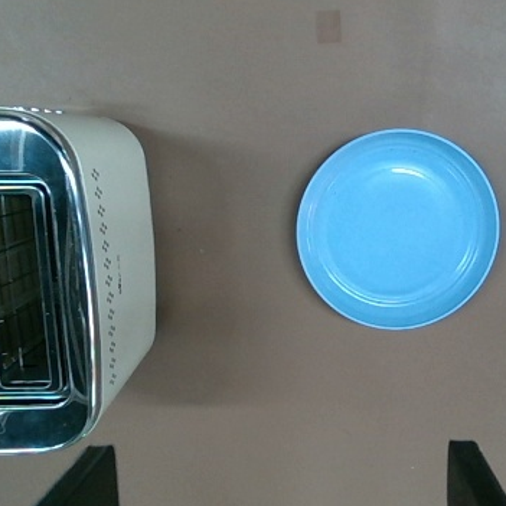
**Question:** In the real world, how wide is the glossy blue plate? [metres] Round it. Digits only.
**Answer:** 0.20

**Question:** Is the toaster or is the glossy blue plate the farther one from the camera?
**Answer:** glossy blue plate

